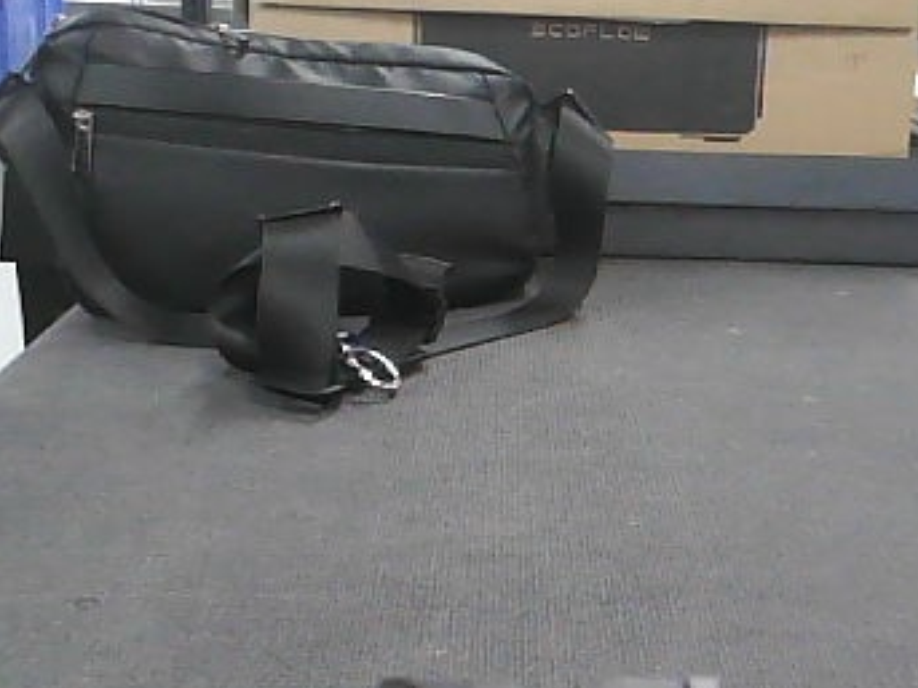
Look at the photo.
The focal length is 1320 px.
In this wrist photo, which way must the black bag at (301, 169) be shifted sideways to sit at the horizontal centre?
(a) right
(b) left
(a)
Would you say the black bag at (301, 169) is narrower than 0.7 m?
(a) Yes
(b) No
(a)
